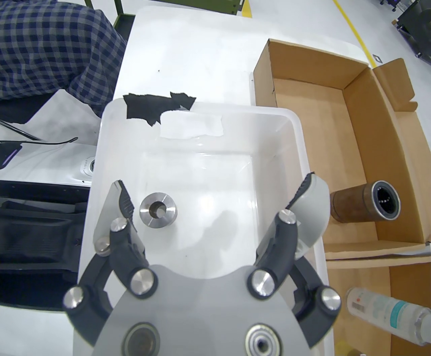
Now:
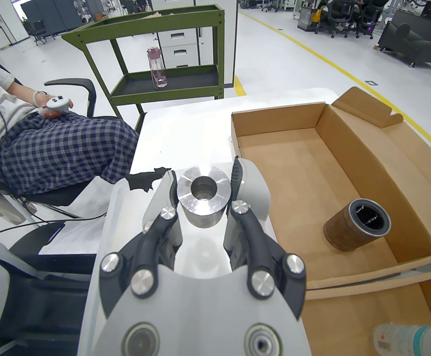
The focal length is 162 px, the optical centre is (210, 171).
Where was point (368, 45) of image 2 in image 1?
[388, 17]
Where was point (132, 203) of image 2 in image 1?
[126, 137]
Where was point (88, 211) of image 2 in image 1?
[48, 132]
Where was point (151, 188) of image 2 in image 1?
[158, 122]
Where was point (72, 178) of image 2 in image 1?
[28, 86]
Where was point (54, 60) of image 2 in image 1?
out of view
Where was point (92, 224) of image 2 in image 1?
[57, 150]
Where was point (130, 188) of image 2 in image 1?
[128, 116]
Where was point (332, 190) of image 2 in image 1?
[344, 163]
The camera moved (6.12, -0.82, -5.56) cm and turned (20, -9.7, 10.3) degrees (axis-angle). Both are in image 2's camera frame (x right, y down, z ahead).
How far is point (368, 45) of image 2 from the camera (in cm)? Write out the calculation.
Match in image 1: (388, 17)
Lens distortion: too large to triangulate
Depth ≈ 259.1 cm
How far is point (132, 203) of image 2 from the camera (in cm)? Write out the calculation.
Match in image 1: (126, 137)
Lens distortion: small
Without the rotation = (126, 137) rotated by (-20, 9.7, -10.3) degrees = (159, 207)
Disparity in x = 159 - 132 = 27 px
Pixels from centre = 159 - 210 = -51 px
Depth = (focal length * move right - pixels from centre * move ahead) / disparity = (162 * 6.12 - (-51) * (-5.56)) / 27 = (991.44 - 283.56) / 27 = 707.88 / 27 = 26.2 cm
